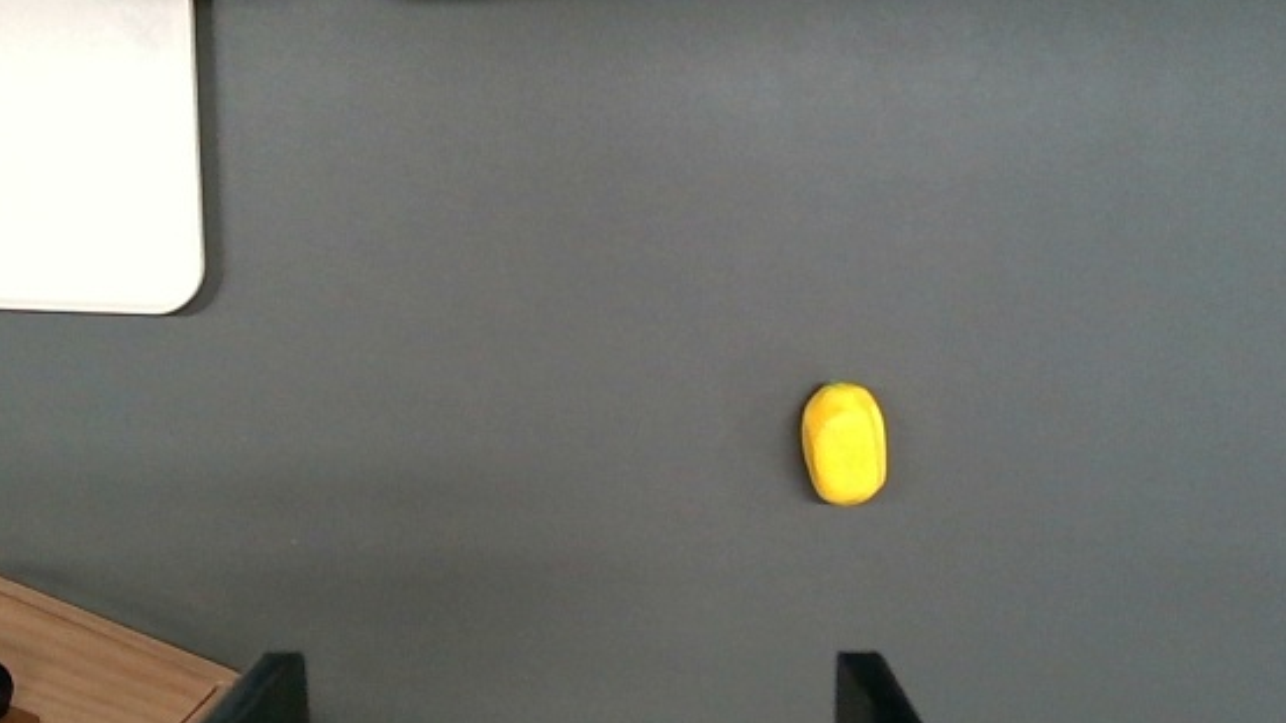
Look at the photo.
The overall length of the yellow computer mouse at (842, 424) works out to 3.0 inches.
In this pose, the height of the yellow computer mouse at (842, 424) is 1.6 inches.
